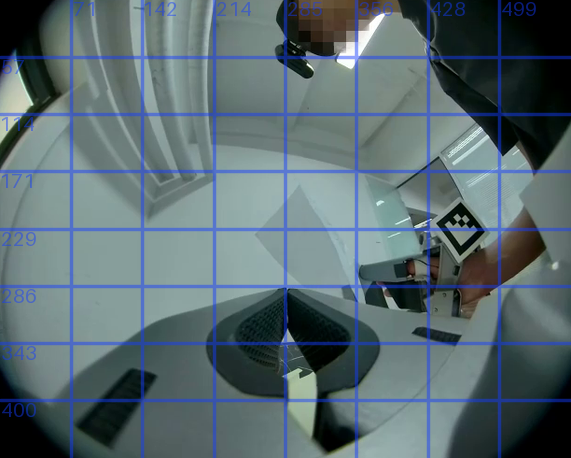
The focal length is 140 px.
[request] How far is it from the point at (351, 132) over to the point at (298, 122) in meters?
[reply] 1.03 m
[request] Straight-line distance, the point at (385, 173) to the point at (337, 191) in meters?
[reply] 1.26 m
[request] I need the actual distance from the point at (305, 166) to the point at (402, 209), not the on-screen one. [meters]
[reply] 1.68 m
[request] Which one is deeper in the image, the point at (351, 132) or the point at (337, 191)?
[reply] the point at (351, 132)
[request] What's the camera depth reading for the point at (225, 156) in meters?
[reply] 1.19 m
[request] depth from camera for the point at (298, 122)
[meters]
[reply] 1.85 m
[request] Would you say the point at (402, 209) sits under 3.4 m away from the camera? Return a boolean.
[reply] true
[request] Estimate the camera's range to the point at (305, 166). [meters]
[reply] 1.42 m
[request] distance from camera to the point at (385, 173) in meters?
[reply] 1.92 m
